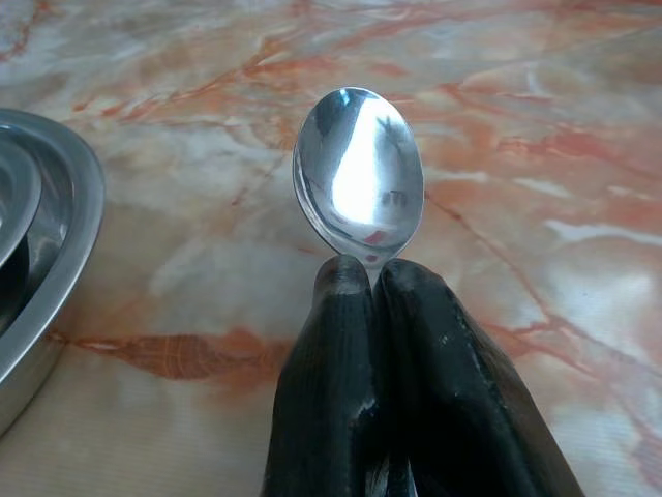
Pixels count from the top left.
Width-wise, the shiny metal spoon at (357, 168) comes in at 2 inches.
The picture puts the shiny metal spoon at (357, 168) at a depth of 5 inches.
